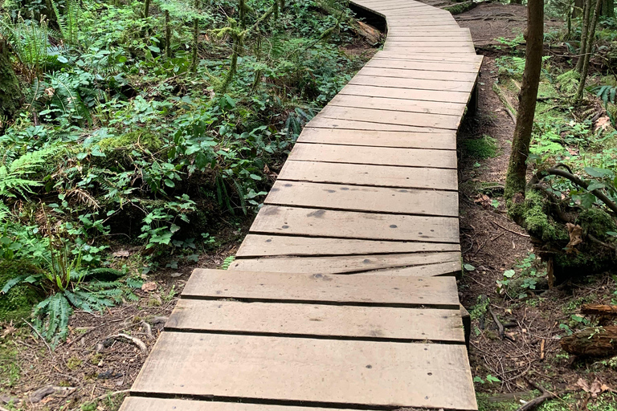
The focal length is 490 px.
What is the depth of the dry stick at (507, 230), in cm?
437.1
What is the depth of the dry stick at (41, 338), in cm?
325.6
